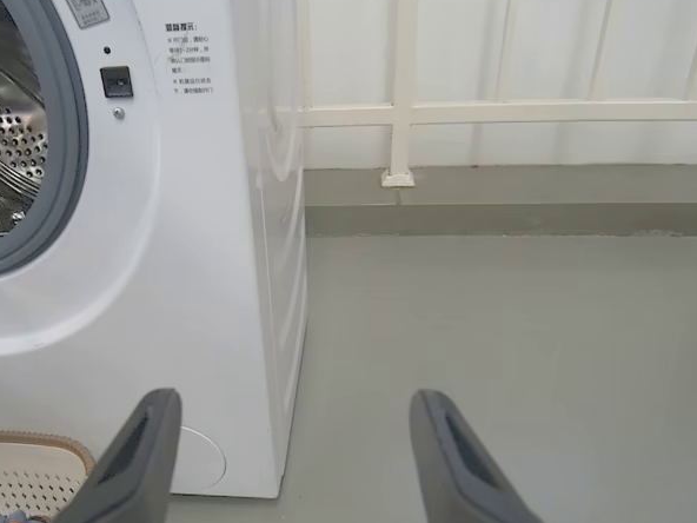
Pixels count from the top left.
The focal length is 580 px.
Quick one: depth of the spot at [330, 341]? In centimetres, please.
92.4 centimetres.
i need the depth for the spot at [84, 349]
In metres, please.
0.515 metres.
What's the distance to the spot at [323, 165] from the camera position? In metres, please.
1.350 metres.
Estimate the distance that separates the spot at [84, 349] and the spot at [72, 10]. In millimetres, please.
285 millimetres.
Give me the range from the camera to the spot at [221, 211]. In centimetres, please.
44.8 centimetres.
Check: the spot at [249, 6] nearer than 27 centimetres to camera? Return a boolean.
False
